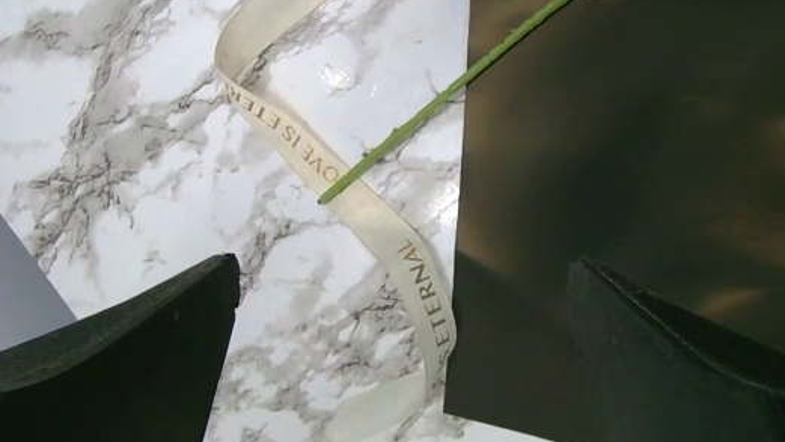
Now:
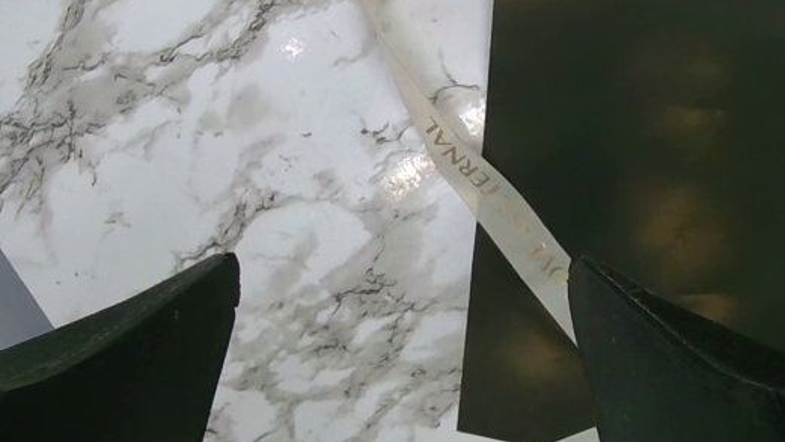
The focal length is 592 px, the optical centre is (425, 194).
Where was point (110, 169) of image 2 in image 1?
[144, 212]
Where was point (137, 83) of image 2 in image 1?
[161, 131]
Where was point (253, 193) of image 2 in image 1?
[271, 223]
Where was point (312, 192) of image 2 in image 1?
[323, 216]
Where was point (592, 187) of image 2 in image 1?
[586, 188]
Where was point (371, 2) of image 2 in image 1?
[359, 32]
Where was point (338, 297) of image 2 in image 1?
[356, 315]
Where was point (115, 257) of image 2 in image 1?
hidden
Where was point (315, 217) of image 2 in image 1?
[328, 241]
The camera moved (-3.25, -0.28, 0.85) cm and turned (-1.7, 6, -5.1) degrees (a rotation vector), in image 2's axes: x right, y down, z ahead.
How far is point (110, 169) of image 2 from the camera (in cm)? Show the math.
In image 1: (144, 212)
Lens distortion: small
Corrected for the turn = (144, 212) rotated by (1.7, -6, 5.1) degrees = (64, 166)
Parallax in x = 64 − 110 = -46 px
Pixels from centre = 64 − 425 = -361 px
Depth = (focal length × move right − pixels from centre × move ahead) / parallax = (592 × (-3.25) − (-361) × 0.85) / (-46) = (-1924 − (-306.85)) / (-46) = -1617.15 / (-46) = 35.2 cm
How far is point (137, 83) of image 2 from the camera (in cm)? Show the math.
In image 1: (161, 131)
Lens distortion: small
Corrected for the turn = (161, 131) rotated by (1.7, -6, 5.1) degrees = (89, 82)
Parallax in x = 89 − 137 = -48 px
Pixels from centre = 89 − 425 = -336 px
Depth = (focal length × move right − pixels from centre × move ahead) / parallax = (592 × (-3.25) − (-336) × 0.85) / (-48) = (-1924 − (-285.6)) / (-48) = -1638.4 / (-48) = 34.1 cm
